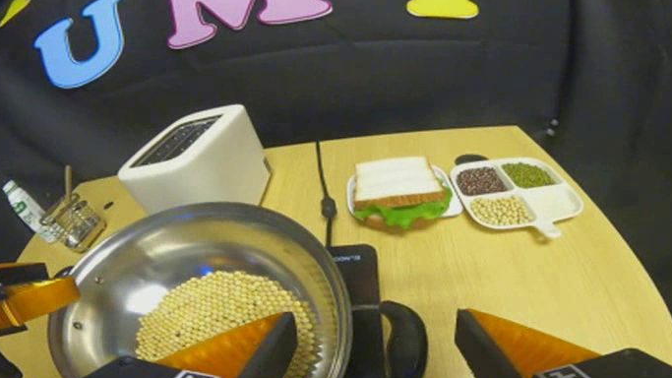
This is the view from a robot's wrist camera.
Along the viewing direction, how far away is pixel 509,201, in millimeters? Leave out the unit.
306
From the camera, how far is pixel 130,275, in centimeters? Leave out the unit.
20.1
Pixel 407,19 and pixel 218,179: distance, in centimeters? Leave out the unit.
50.0
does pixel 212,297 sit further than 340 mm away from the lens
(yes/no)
No.
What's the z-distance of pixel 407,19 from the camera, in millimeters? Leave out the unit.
494
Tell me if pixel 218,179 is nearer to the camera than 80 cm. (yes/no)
Yes.
